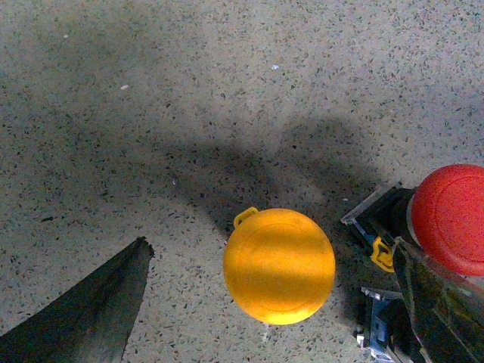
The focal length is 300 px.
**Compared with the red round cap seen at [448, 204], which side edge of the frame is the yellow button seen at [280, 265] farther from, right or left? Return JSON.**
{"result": "right"}

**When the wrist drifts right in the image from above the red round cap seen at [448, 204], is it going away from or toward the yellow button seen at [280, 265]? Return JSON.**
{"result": "away from"}

